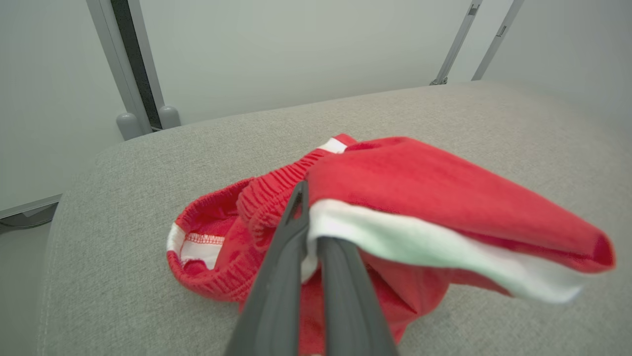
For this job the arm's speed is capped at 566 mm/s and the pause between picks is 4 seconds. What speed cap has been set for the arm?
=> The arm's speed is capped at 566 mm/s.
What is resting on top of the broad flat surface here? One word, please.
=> Clothing
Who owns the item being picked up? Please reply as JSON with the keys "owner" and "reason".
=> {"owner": null, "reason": "The photo can't show who owns it."}
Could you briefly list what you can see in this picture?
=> Red-and-white garment, dark gripper jaws, grey surface, pale panels, metal-coloured posts
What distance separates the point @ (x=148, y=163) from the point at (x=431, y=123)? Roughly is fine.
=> Roughly 364 millimetres.
